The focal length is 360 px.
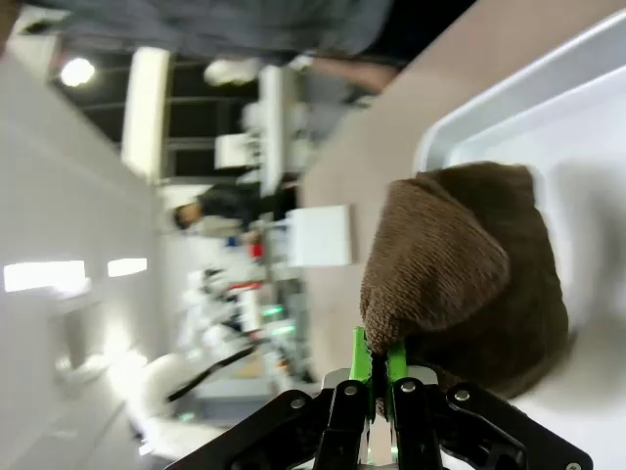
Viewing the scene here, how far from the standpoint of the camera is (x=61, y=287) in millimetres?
2400

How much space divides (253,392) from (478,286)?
5.495 meters

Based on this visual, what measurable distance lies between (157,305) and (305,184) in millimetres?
4941

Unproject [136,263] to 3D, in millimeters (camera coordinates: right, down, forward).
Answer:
(-2284, 244, 4388)

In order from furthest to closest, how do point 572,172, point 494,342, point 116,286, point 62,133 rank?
point 116,286
point 62,133
point 572,172
point 494,342

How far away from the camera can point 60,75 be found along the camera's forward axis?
3.839 metres

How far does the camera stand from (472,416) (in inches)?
3.15

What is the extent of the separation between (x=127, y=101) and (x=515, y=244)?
20.169ft

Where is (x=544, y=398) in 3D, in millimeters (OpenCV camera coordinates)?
(167, 108, 197)

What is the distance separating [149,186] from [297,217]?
17.032 feet

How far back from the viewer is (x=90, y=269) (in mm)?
3010

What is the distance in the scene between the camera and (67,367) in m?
2.300

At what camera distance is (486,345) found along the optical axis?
126mm

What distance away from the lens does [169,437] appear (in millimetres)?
789

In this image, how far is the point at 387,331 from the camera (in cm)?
11.6

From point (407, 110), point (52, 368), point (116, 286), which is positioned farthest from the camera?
point (116, 286)

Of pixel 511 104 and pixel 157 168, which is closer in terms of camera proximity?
pixel 511 104

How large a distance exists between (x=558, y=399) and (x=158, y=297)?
5.756 meters

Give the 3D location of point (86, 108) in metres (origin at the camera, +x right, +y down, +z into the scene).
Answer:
(-3.552, -2.204, 4.669)

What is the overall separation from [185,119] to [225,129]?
27.61 inches

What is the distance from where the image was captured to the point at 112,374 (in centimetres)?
316.9

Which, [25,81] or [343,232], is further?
[25,81]

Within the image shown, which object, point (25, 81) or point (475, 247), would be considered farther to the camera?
point (25, 81)
